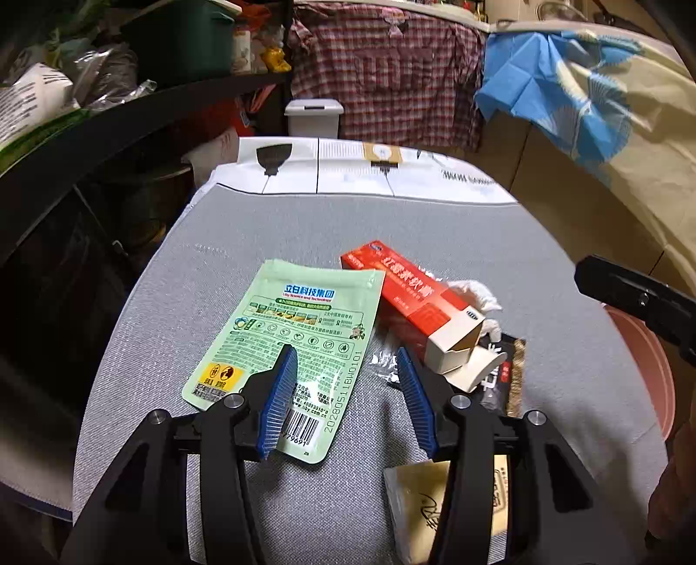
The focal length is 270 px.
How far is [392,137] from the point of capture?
0.993 m

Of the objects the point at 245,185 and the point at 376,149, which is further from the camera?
the point at 376,149

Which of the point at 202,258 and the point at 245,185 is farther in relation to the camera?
the point at 245,185

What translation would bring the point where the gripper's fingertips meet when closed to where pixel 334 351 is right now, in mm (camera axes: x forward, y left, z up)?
(14, 7, -3)

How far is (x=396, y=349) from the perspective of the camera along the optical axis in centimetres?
16.3

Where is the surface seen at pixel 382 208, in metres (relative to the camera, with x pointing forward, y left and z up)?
(0.295, -0.038, 0.085)

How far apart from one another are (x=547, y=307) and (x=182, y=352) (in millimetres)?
296

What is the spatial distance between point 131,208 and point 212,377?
1.298 ft

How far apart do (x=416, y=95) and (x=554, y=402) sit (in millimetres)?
1126

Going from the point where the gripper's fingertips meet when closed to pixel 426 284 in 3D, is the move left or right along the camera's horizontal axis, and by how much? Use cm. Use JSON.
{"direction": "right", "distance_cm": 4.7}

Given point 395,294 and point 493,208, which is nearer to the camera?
point 395,294

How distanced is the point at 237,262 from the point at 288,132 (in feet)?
2.523

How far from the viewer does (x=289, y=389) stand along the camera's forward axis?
0.345ft

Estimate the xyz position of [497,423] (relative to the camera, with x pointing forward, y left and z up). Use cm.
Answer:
(6.9, -4.8, -4.6)

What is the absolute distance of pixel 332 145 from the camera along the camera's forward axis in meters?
0.361

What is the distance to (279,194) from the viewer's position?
0.302 meters

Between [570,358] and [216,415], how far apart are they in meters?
0.244

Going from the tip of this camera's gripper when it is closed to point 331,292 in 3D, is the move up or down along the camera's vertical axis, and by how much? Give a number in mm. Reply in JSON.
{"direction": "up", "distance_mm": 29}

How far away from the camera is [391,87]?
33.11 inches

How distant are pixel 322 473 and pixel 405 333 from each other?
9.1 cm

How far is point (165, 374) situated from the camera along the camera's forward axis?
128mm

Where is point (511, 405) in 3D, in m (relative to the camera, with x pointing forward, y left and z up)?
(0.134, -0.103, -0.078)

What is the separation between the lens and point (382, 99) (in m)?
0.879

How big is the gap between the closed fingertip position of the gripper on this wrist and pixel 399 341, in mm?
44

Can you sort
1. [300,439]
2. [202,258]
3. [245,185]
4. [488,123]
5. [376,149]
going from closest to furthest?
[300,439] < [202,258] < [245,185] < [376,149] < [488,123]

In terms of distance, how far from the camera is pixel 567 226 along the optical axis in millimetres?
542

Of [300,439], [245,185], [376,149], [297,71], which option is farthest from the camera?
[297,71]
